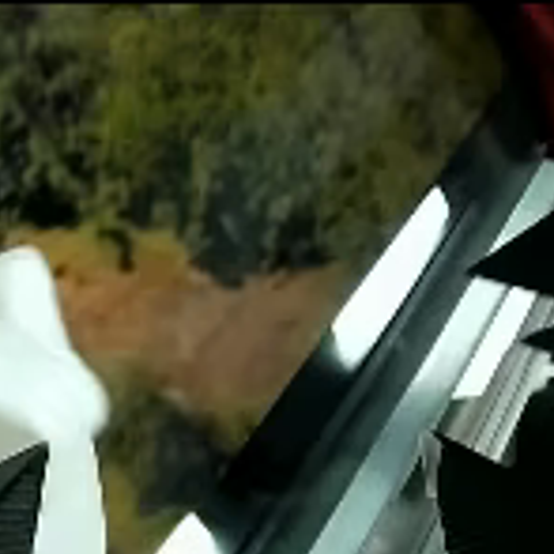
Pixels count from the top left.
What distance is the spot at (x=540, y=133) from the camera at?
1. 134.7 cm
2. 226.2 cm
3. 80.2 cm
3. 80.2 cm

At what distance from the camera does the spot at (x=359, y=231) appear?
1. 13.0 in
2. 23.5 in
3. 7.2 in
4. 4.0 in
2. 23.5 in

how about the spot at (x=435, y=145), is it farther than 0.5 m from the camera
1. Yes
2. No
1. Yes

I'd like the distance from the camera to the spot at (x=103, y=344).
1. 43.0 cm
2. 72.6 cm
1. 43.0 cm

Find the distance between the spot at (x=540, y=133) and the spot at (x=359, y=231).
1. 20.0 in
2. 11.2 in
2. 11.2 in

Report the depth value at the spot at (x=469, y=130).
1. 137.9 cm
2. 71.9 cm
2. 71.9 cm

